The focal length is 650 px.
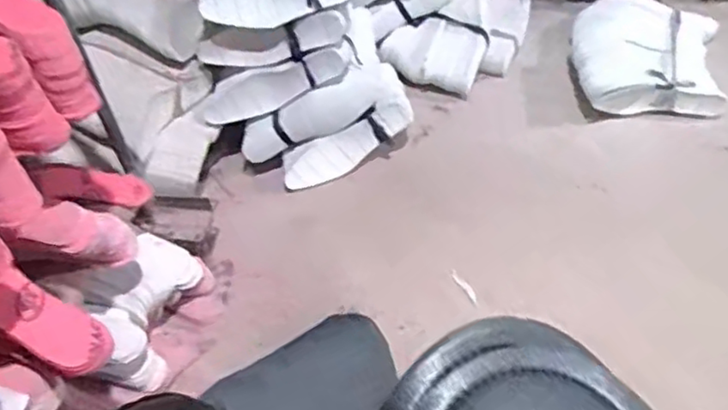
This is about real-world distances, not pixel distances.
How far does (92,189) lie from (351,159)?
0.499 metres

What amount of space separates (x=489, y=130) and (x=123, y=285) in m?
0.772

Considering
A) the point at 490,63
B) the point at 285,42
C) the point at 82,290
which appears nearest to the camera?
the point at 82,290

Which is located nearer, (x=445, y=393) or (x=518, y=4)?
(x=445, y=393)

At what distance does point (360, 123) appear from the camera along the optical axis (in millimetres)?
1260

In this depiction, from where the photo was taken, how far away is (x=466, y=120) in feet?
4.490

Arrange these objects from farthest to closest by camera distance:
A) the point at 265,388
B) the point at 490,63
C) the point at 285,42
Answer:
the point at 490,63, the point at 285,42, the point at 265,388

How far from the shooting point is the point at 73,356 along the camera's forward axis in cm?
69.4

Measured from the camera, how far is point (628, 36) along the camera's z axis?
1.453 metres

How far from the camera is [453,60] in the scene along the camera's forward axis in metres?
1.422

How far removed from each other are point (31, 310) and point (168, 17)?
66.7 centimetres

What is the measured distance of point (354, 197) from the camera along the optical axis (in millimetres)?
1269

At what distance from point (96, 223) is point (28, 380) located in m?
0.196

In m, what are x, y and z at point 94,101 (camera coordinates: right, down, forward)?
(-0.313, -0.120, 0.760)

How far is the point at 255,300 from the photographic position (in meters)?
1.127

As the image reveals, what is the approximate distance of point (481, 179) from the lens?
1.291m

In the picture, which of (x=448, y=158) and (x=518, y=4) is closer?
(x=448, y=158)

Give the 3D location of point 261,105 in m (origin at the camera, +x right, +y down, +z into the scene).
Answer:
(-0.193, -0.189, 1.229)

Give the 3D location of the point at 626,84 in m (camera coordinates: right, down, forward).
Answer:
(0.559, -0.256, 1.364)

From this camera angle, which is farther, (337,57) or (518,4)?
(518,4)

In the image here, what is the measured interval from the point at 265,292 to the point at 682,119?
0.918 metres

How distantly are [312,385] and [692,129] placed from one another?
1136mm

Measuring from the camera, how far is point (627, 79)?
1379mm
